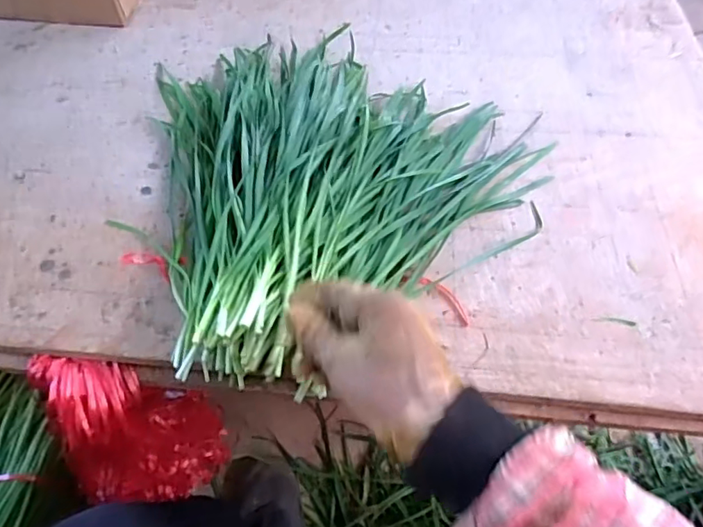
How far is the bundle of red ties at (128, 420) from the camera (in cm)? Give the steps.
Opposite edges: (29, 361), (229, 456)
Real size ≈ 20.5 cm
Size in the image = √((229 − 29)² + (456 − 361)²) = 221 px
Focal length ≈ 550 px
Distance = focal length × real size ÷ size in the image = 550 × 20.5 ÷ 221 = 51.0 cm
